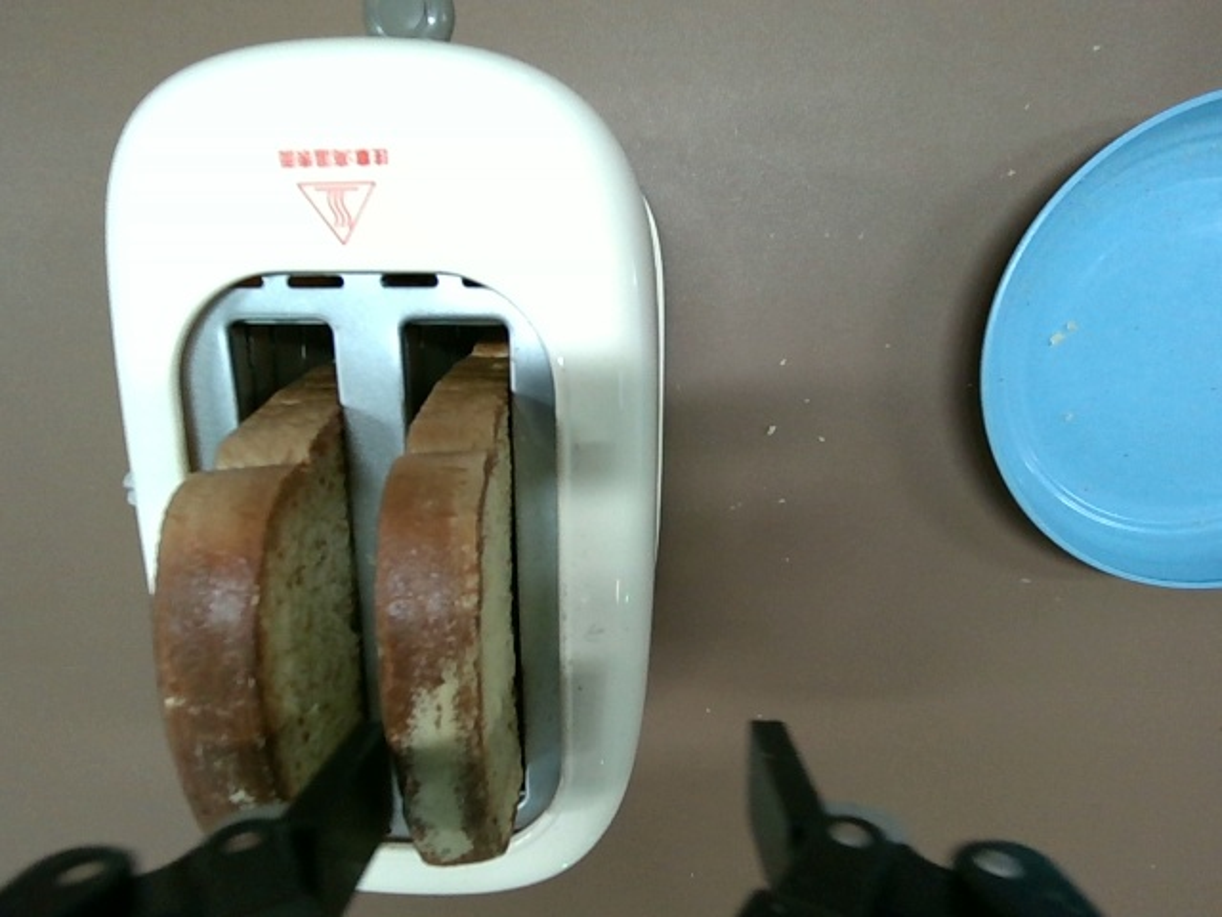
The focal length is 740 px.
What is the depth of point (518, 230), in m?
0.160
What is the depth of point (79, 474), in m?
0.349
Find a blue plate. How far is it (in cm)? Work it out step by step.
Location: (1100, 371)
Edges: (1101, 153), (1101, 568)
Span in pixels = 568 - 153 = 415 px
True span: about 16.9 cm
Depth = focal length * true span / span in pixels = 740 * 16.9 / 415 = 30.1 cm
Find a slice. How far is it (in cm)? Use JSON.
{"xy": [256, 644], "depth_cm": 13.5}
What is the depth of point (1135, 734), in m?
0.358
